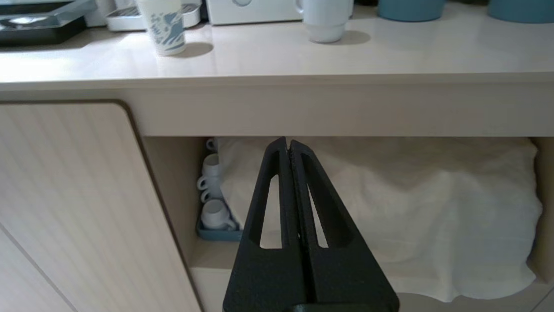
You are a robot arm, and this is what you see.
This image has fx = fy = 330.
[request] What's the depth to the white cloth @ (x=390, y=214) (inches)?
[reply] Its depth is about 29 in.
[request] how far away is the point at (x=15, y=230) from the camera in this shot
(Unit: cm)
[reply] Its depth is about 72 cm.
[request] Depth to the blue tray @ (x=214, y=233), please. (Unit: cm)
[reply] 83 cm.
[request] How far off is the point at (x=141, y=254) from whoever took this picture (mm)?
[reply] The depth is 731 mm.
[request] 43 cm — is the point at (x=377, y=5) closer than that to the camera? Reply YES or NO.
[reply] NO
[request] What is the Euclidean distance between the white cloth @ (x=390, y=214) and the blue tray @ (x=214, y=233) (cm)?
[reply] About 43 cm.
